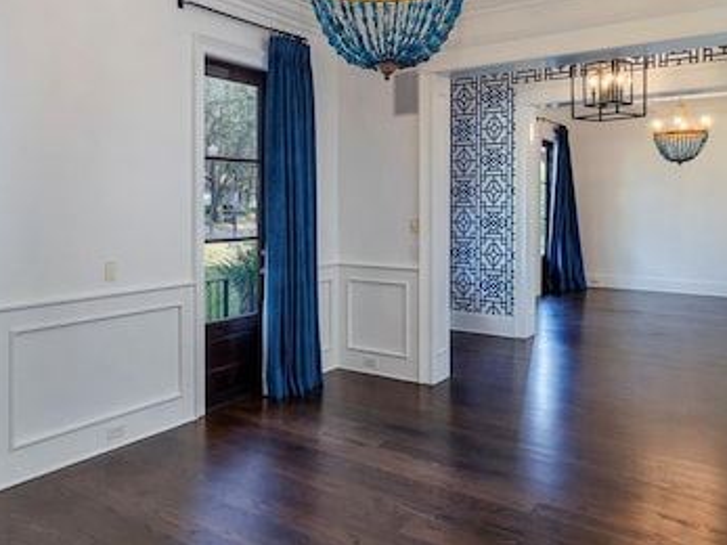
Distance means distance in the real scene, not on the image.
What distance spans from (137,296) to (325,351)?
2116 mm

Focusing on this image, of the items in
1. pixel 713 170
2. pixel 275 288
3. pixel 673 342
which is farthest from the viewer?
pixel 713 170

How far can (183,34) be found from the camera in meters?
3.99

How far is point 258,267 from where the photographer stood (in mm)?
4851

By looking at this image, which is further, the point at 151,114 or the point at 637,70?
the point at 637,70

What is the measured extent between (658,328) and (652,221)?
3622 millimetres

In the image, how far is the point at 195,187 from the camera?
4.16 m

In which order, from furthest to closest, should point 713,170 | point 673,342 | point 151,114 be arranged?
point 713,170 → point 673,342 → point 151,114

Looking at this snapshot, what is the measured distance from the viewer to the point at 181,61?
13.1ft

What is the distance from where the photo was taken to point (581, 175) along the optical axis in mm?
11411

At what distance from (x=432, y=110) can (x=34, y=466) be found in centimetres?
370

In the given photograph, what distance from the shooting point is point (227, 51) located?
431cm

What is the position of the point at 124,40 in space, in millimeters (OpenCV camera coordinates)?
(-1420, -1376, 3624)

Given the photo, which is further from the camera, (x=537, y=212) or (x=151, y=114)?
(x=537, y=212)

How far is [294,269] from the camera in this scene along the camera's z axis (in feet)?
15.9

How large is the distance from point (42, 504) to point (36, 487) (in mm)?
205

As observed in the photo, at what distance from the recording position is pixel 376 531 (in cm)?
297

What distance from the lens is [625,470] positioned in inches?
146

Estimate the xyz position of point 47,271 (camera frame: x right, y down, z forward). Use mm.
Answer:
(-1700, -10, 3334)

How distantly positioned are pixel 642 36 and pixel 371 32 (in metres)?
2.72

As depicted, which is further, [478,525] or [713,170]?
[713,170]

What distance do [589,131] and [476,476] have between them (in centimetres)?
898

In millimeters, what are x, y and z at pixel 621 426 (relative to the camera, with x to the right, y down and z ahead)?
(1647, 978, 4415)
